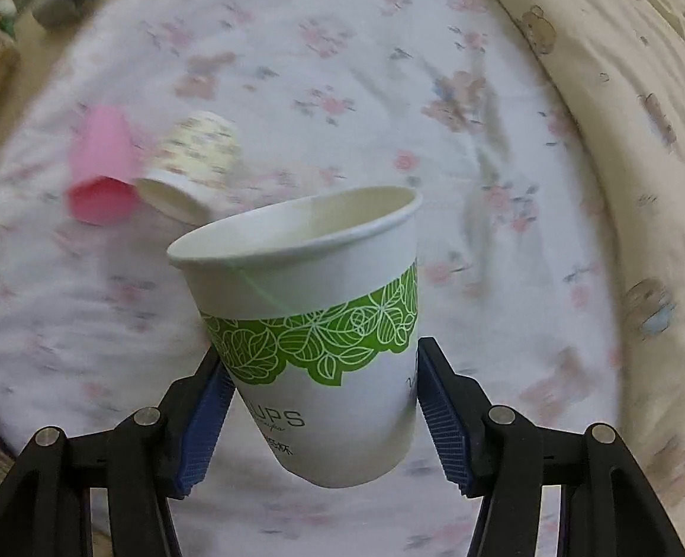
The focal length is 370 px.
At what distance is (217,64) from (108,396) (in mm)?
320

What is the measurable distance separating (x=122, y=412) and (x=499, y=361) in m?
0.30

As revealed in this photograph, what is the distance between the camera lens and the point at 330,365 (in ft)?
0.26

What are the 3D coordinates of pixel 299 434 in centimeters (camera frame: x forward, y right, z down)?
(8.7, -1.1, 4.0)

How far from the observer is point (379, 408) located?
89 mm

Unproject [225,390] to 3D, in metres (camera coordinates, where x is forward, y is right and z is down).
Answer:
(0.098, -0.033, 0.033)

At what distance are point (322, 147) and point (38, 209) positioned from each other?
0.938 ft

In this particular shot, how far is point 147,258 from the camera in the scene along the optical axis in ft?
0.88

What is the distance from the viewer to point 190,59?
0.30 metres

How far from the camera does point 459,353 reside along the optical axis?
255 mm

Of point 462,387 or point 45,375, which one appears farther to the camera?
point 45,375

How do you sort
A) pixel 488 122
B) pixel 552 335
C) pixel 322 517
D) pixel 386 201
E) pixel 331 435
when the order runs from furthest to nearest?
pixel 488 122, pixel 552 335, pixel 322 517, pixel 386 201, pixel 331 435

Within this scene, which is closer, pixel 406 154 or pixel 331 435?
pixel 331 435

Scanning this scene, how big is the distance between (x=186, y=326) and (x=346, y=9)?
35.0 cm

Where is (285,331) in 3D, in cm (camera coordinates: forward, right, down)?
(7.4, -1.2, 1.1)

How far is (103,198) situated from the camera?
9.48 inches

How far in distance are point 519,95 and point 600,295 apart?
197 millimetres

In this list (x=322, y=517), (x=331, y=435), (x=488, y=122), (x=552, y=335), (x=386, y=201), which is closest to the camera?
(x=331, y=435)

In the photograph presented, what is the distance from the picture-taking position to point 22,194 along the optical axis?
0.26 m

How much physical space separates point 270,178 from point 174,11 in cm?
25.7

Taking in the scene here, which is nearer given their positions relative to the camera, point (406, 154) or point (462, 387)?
point (462, 387)

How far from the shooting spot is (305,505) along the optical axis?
0.753 ft

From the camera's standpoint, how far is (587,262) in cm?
25.8
